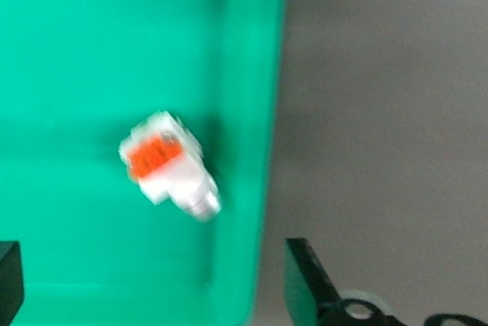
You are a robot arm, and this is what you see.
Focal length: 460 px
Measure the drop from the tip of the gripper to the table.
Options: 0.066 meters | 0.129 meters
0.129 meters
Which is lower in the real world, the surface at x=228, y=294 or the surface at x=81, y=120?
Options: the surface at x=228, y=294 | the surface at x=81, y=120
the surface at x=81, y=120
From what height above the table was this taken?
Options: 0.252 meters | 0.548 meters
0.252 meters
